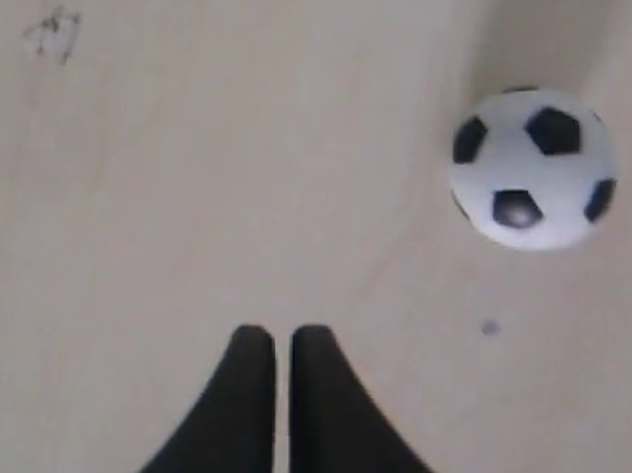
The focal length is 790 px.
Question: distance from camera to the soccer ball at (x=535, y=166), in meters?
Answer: 0.159 meters or so.

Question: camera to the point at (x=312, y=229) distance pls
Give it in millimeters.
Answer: Its depth is about 190 millimeters.

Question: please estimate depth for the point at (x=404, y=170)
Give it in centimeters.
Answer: Looks like 19.1 centimeters.

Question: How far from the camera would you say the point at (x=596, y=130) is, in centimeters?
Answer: 16.4 centimeters or so.

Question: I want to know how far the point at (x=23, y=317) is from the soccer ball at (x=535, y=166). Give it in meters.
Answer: My estimate is 0.118 meters.

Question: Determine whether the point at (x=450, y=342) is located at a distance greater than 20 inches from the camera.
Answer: nope

